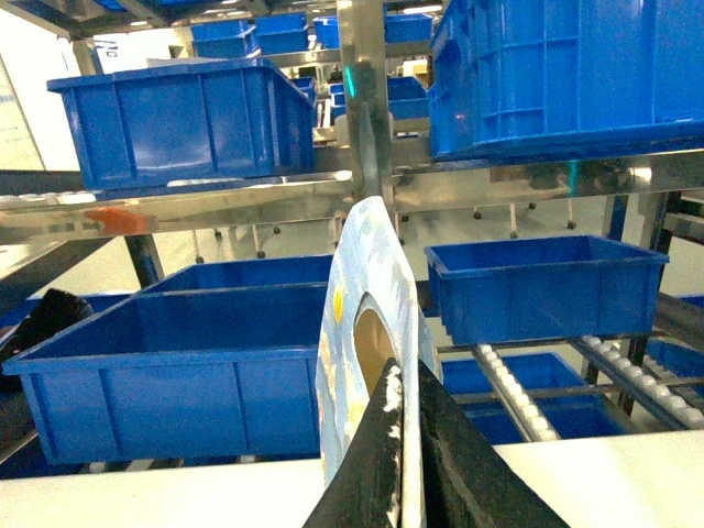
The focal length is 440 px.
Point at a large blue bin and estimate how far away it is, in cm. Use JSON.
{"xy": [150, 127], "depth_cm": 69.5}
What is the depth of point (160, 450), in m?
0.64
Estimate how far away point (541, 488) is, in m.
0.49
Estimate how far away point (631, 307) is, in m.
0.95
